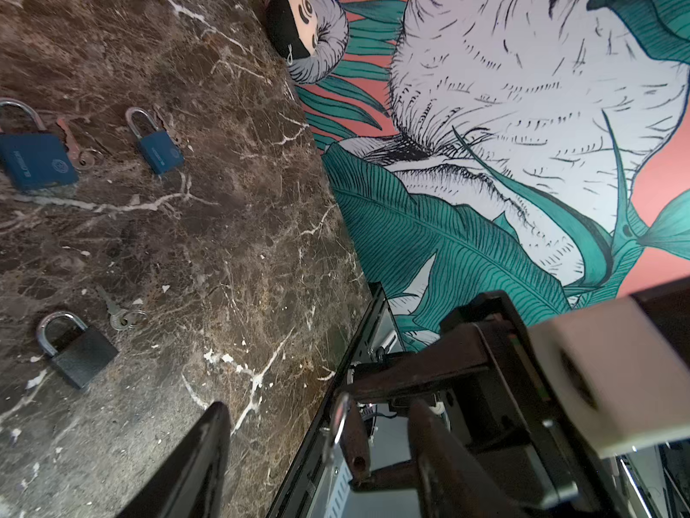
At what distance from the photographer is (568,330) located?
3.50 inches

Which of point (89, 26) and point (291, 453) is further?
point (291, 453)

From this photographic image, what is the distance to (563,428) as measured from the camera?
0.140 meters

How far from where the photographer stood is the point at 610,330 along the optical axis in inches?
3.34

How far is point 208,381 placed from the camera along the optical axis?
0.946 ft

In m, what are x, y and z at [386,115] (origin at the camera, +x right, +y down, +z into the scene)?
(0.090, -0.301, 0.656)

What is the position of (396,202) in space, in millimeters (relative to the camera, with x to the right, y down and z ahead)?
(121, -129, 714)

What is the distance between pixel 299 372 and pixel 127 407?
0.758 feet

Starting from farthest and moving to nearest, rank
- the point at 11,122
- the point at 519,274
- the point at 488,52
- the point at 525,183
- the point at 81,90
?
the point at 519,274
the point at 525,183
the point at 488,52
the point at 81,90
the point at 11,122

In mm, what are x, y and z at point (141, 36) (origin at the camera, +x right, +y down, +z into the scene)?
(-231, -235, 301)

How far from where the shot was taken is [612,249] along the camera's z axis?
0.617 meters

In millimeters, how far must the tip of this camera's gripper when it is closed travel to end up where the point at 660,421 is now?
85

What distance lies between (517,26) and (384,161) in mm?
317

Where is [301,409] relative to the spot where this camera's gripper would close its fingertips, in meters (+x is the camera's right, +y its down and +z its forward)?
(-0.053, 0.147, 0.312)

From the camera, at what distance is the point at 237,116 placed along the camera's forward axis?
423mm

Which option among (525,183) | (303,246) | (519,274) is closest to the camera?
(303,246)

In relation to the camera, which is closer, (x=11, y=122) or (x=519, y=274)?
(x=11, y=122)

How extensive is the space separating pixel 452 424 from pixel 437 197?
56.1cm

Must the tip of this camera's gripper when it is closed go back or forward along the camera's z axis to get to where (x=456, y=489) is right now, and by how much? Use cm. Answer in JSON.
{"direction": "back", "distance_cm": 2.2}

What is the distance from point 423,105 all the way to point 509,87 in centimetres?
15.5

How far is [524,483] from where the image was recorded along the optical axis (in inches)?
5.01

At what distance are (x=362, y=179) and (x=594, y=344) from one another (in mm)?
668

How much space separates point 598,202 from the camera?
23.45 inches

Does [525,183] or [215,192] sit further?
[525,183]

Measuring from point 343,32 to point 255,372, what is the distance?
66.1cm

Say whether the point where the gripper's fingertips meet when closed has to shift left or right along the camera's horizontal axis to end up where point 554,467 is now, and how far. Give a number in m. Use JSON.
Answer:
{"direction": "right", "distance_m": 0.094}

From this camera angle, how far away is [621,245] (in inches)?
24.04
